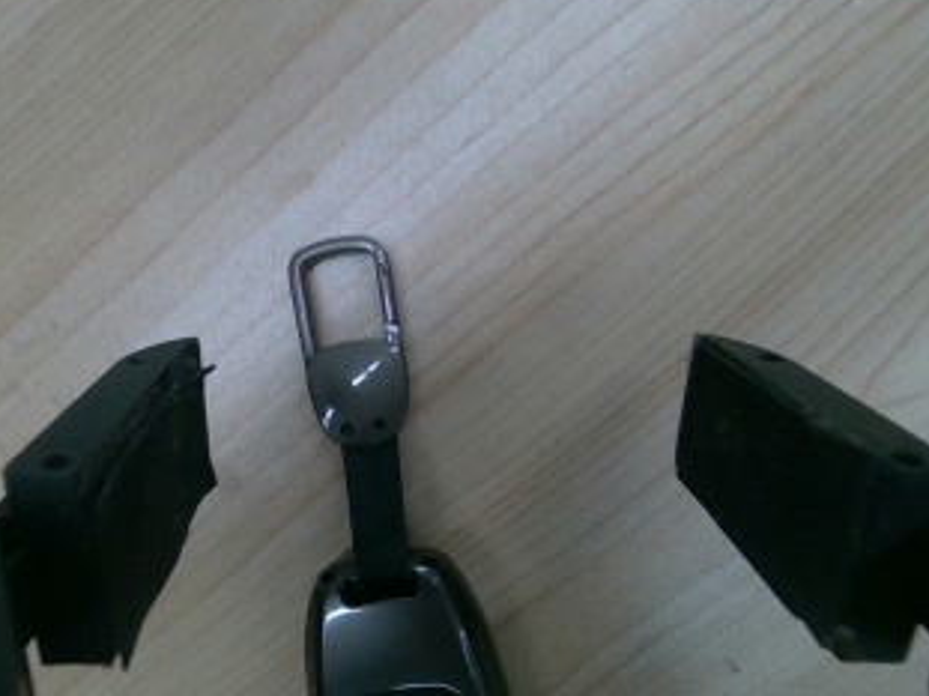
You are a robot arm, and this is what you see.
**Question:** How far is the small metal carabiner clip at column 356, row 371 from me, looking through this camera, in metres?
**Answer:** 0.129

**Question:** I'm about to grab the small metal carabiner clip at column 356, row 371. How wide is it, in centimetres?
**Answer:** 2.0

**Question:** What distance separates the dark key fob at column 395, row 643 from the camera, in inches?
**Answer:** 5.0

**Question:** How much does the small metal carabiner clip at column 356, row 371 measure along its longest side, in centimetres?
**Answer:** 4.4

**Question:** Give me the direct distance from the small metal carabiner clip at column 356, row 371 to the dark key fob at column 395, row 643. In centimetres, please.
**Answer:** 5.4

